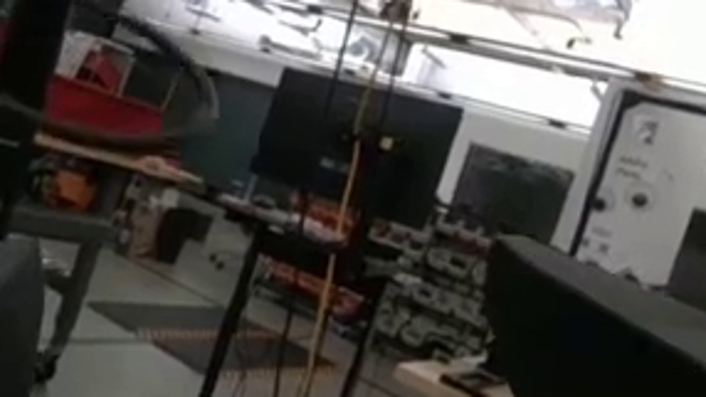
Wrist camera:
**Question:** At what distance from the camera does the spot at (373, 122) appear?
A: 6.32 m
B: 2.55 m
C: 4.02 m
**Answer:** B

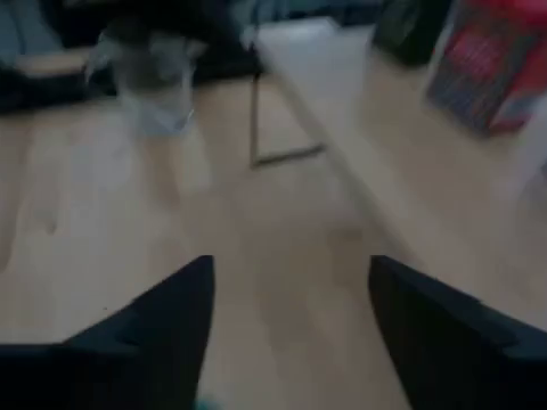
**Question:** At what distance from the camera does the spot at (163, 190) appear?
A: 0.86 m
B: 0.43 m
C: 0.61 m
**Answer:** B

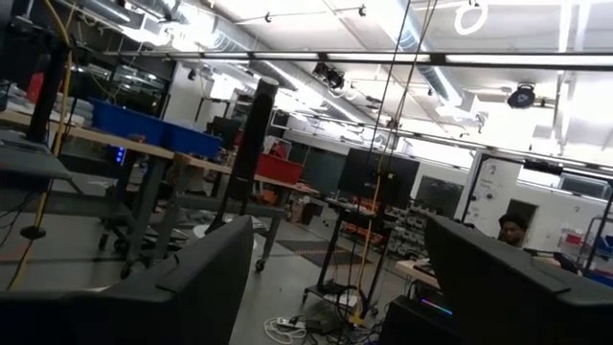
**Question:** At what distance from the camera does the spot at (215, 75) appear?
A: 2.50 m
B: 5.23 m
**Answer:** B

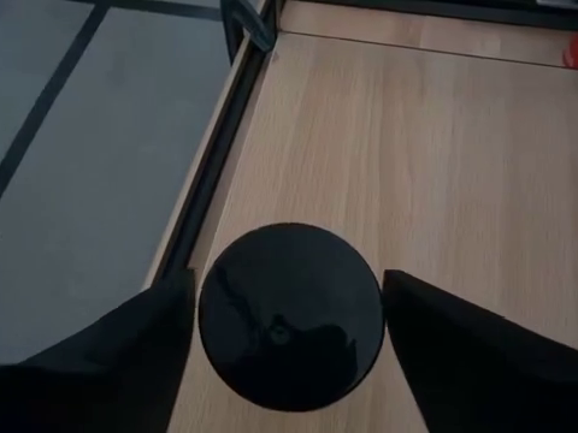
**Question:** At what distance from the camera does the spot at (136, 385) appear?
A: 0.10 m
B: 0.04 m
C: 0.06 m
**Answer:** C

